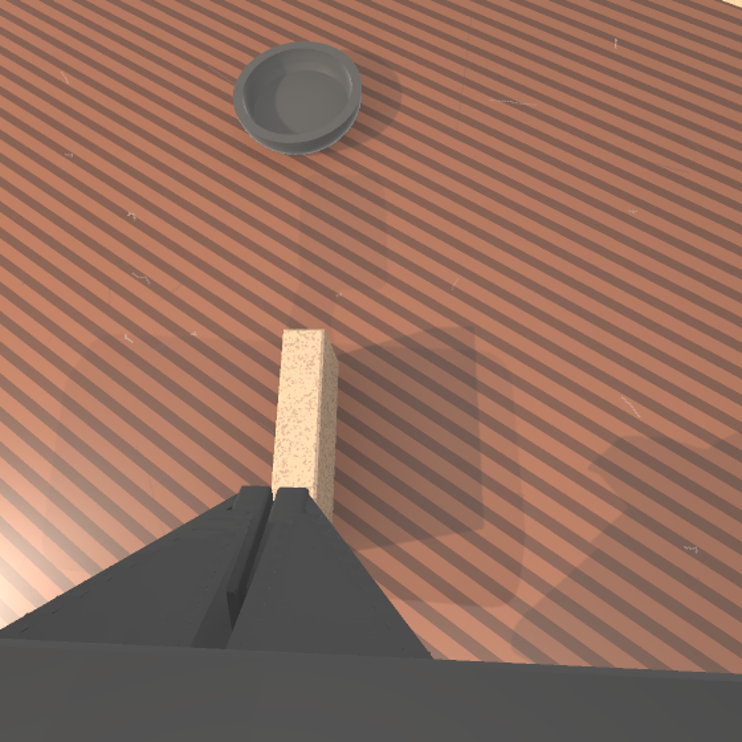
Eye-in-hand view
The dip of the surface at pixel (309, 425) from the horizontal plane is 1°.
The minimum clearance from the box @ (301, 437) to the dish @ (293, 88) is 8.8cm.
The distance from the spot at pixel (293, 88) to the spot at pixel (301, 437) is 16.1cm.
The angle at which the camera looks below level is 72°.
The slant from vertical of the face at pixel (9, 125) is 90°.
